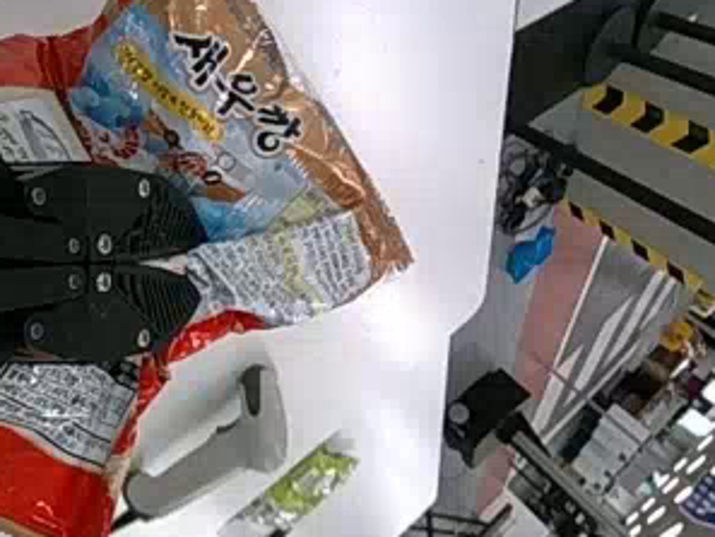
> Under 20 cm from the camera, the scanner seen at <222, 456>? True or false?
false
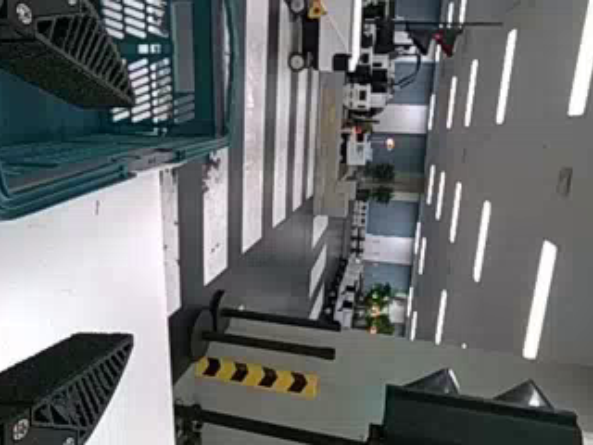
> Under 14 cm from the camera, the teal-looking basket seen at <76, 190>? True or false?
false
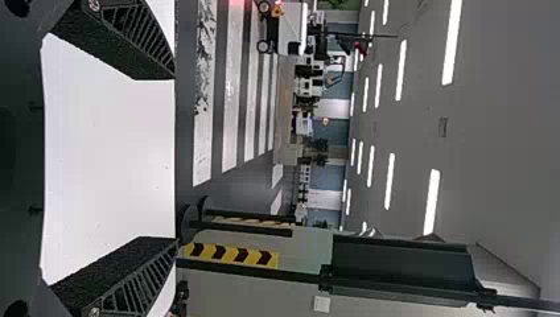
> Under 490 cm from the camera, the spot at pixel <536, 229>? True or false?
true
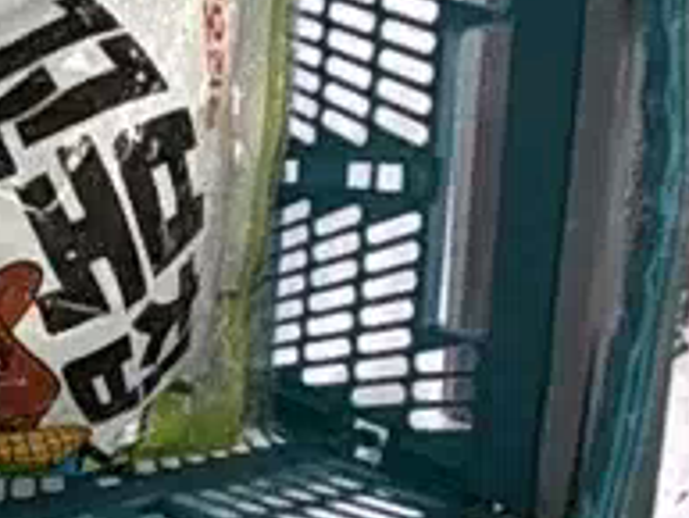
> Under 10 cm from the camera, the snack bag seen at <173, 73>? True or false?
false
